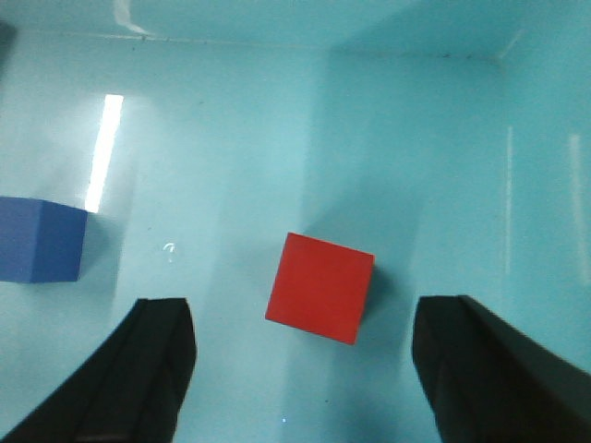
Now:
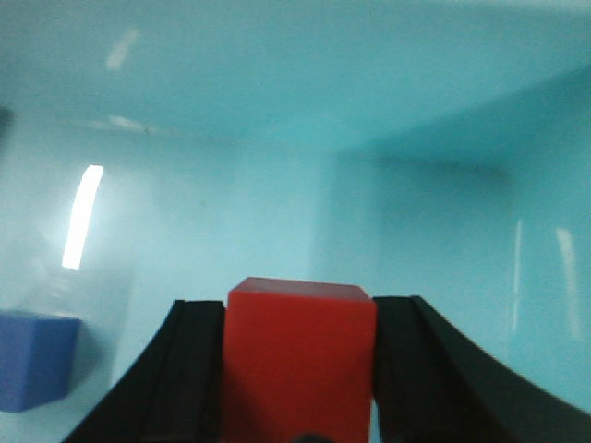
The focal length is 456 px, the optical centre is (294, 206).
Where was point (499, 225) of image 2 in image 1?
[489, 112]
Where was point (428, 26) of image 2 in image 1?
out of view
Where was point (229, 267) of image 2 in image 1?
[227, 161]
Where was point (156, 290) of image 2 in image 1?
[159, 184]
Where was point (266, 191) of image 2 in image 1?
[261, 90]
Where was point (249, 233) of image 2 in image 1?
[246, 130]
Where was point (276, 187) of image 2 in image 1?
[270, 86]
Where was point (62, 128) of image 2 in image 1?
[65, 38]
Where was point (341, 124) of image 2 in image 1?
[329, 9]
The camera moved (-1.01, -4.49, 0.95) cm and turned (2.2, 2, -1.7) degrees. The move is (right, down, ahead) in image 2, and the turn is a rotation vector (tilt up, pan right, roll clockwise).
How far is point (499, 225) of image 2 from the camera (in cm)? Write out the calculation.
Match in image 1: (489, 112)
Lens distortion: small
Without the rotation = (489, 112) rotated by (-2.2, -2, 1.7) degrees = (472, 137)
Disparity in y = 137 - 225 = -88 px
Pixels from centre = 137 - 206 = -69 px
Depth = (focal length · move down - pixels from centre · move ahead) / disparity = (456 · (-4.49) - (-69) · 0.95) / (-88) = (-2047.44 - (-65.55)) / (-88) = -1981.89 / (-88) = 22.5 cm
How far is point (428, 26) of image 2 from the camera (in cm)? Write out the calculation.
Match in image 1: out of view, so can't triangulate
Depth ≈ 13.6 cm
